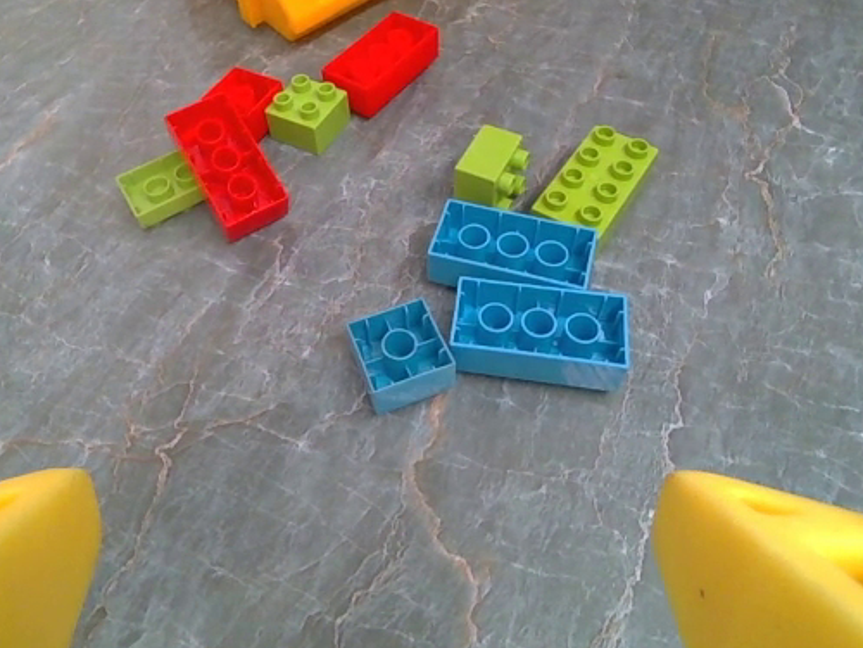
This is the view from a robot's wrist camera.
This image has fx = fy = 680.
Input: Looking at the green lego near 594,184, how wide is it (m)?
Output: I'd put it at 0.030 m.
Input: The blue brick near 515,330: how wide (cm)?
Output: Something like 3.6 cm.
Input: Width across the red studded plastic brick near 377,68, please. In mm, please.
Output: Just about 37 mm.
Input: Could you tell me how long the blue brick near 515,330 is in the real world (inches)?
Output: 2.5 in end to end.
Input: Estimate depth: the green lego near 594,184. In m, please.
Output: Estimated at 0.300 m.
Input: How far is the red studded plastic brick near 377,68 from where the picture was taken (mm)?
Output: Close to 361 mm.
